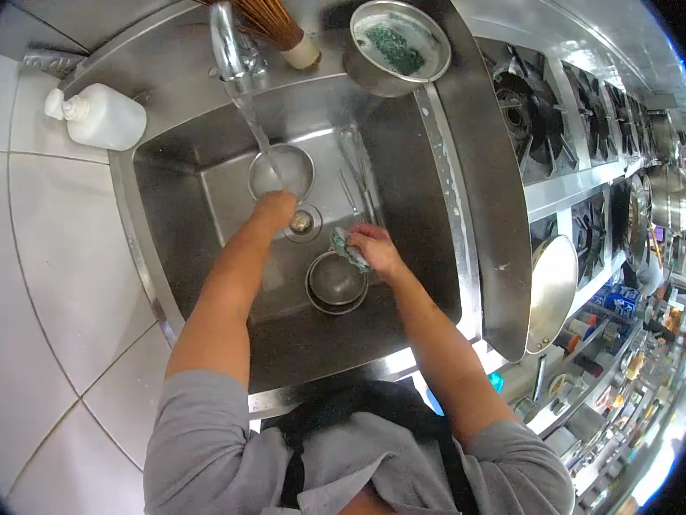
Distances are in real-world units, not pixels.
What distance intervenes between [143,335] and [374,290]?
58.3cm

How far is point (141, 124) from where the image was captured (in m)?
0.30

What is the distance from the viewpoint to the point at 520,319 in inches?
14.45

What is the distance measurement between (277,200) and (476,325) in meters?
0.50

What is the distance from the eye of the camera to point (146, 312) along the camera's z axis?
34.8 cm

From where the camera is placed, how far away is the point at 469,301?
1.619 feet

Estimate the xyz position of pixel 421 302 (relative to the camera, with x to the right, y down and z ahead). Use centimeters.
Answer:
(13.3, 7.6, 42.6)

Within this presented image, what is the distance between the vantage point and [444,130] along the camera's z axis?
1.339 feet

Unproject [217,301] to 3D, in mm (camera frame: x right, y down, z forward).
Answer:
(-161, 58, 311)

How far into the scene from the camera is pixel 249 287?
368mm

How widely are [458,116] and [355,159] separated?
0.39 meters

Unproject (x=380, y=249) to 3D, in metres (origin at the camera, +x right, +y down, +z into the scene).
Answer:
(0.065, -0.014, 0.462)

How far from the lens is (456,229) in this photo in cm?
45.7

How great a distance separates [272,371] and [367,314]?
0.927 feet

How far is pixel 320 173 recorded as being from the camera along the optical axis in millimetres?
756

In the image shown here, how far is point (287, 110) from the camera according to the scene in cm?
70.6
